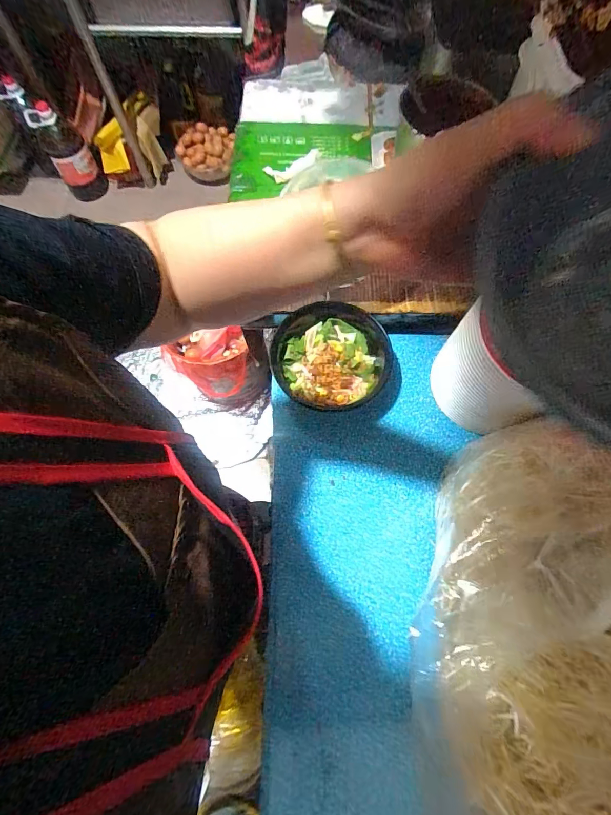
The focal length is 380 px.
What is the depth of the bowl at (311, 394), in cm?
56.0
